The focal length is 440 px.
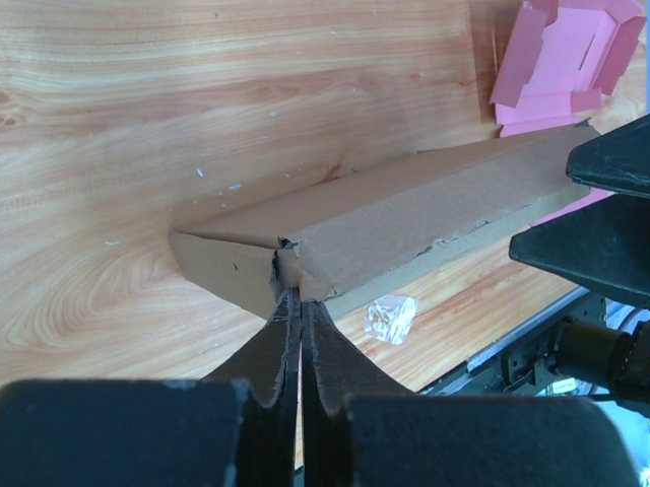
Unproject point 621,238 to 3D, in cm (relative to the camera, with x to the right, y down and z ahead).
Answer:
(14.8, -0.2, 22.6)

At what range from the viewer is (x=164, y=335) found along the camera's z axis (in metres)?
0.26

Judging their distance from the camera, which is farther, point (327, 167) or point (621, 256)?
point (327, 167)

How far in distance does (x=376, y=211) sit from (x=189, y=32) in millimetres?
166

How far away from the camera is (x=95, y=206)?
227 millimetres

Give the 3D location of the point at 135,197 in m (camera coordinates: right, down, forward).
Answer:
(-0.105, -0.026, 0.238)

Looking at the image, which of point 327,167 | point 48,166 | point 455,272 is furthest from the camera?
point 455,272

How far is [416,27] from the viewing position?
344mm

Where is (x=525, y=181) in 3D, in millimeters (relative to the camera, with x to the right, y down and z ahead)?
(86, -27, 193)

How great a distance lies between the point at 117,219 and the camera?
234mm

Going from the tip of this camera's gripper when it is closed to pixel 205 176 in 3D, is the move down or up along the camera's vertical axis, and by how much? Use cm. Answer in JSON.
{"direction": "up", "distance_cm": 5.9}

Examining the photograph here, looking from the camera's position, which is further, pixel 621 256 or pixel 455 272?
pixel 455 272

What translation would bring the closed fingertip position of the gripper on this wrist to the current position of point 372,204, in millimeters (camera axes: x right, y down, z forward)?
(26, -34, 18)

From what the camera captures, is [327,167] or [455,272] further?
[455,272]

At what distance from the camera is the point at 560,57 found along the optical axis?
0.44 metres

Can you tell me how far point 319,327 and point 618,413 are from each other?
2.303 feet

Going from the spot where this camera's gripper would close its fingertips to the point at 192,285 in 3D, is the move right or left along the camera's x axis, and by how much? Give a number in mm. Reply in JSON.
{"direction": "left", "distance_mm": 72}

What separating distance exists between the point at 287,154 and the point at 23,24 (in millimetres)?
155

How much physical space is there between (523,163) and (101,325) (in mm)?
230

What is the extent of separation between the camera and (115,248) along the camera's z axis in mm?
235

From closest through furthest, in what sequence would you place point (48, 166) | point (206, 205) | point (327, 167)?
point (48, 166) → point (206, 205) → point (327, 167)

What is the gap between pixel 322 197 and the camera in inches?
8.83

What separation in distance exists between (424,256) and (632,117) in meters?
0.56

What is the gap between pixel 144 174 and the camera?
0.24 metres

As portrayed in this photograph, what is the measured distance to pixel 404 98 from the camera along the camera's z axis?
34.4 cm

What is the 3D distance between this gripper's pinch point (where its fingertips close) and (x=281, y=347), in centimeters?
5.6

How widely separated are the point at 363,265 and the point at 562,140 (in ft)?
0.46
